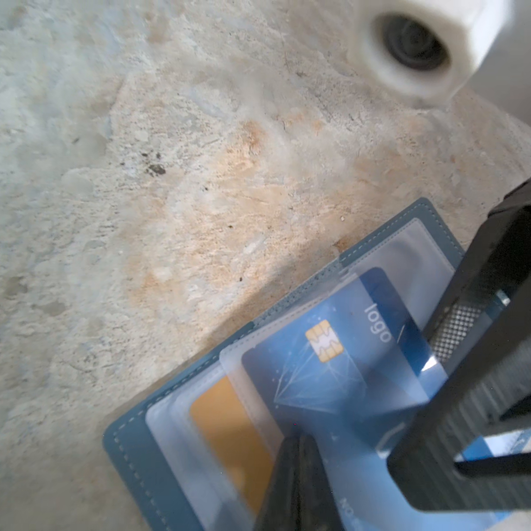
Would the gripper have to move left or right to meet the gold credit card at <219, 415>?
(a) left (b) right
(a) left
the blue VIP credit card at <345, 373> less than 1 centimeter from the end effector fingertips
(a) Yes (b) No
(b) No
